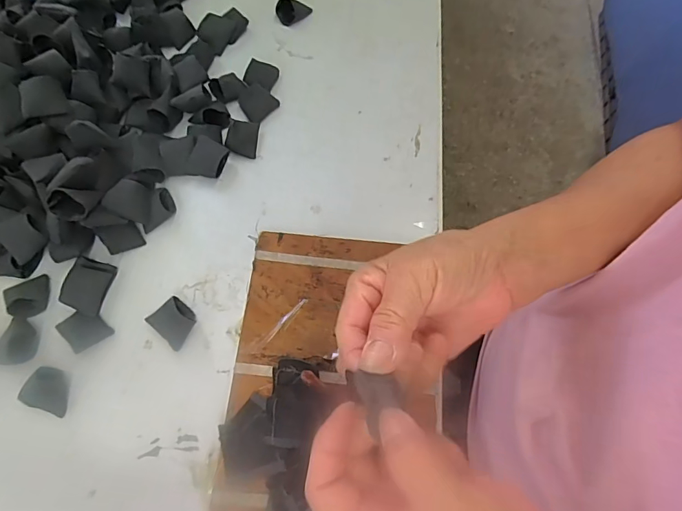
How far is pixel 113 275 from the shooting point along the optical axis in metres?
0.411

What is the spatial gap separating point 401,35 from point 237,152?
26.5cm

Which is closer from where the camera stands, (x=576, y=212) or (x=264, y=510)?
(x=576, y=212)

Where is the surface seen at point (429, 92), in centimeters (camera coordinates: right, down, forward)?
(10.5, -19.5, 51.7)

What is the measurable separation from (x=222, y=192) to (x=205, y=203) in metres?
0.021

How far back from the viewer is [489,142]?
4.625 ft

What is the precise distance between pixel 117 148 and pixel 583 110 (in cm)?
148.4

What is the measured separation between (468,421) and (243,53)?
482mm

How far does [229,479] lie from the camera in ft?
1.139

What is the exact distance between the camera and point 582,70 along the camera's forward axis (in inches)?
59.05

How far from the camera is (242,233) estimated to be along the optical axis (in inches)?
17.44

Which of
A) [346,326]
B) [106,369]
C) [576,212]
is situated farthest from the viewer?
[106,369]

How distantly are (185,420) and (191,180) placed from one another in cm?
24.3

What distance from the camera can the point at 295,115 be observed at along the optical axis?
1.630 feet

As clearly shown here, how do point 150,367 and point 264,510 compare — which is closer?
point 264,510

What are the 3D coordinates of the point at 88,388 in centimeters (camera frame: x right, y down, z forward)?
(-22.9, 12.1, 38.5)

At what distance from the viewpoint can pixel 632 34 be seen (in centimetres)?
122.5

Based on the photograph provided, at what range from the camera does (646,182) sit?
0.270m

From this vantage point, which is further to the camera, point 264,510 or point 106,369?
point 106,369

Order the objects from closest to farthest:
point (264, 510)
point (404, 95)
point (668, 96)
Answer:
point (264, 510), point (404, 95), point (668, 96)

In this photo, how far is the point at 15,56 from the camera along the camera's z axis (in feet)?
1.402

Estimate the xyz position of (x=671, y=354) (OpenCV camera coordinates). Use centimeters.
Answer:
(16.9, 5.1, 22.5)

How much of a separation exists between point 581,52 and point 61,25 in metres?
1.619
